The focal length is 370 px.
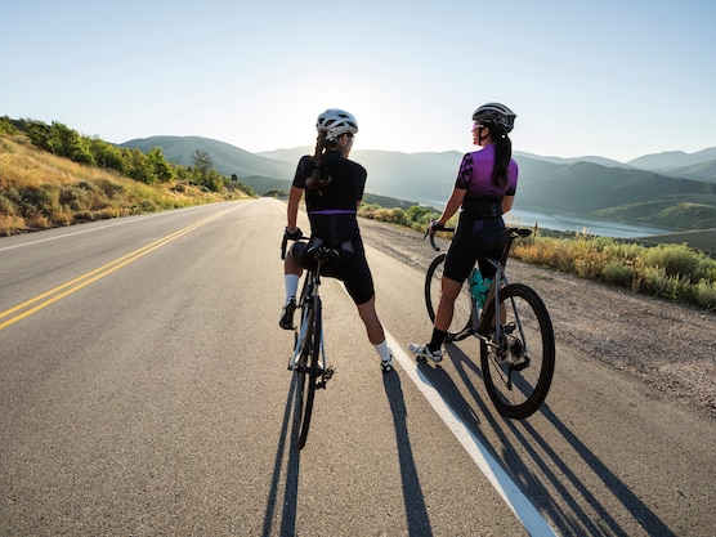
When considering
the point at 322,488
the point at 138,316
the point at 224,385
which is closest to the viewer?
the point at 322,488

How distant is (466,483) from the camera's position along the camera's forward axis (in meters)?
2.26

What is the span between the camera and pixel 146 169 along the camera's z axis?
53830mm

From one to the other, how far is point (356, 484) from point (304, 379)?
2.63ft

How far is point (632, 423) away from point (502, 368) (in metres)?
1.00

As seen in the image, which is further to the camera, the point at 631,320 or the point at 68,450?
the point at 631,320

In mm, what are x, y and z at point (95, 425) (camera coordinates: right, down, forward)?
(-1945, 1165, 2612)

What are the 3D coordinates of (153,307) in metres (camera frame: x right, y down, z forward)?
(-2.98, 0.56, 5.18)

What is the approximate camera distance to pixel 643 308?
243 inches

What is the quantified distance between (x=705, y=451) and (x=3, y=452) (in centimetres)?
480

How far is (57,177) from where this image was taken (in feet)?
75.8

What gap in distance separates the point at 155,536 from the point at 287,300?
163 centimetres

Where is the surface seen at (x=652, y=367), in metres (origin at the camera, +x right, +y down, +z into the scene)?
(3.09, 1.04, 4.01)

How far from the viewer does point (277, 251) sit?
383 inches

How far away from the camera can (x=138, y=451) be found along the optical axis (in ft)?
7.80

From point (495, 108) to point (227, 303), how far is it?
435 cm

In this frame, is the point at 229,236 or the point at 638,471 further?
the point at 229,236

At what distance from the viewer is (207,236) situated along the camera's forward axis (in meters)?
13.0

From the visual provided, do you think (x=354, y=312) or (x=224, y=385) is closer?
(x=224, y=385)

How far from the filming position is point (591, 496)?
223 centimetres

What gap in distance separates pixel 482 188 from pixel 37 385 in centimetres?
424

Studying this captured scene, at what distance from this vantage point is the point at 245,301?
558cm

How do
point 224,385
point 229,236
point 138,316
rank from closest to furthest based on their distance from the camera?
point 224,385, point 138,316, point 229,236
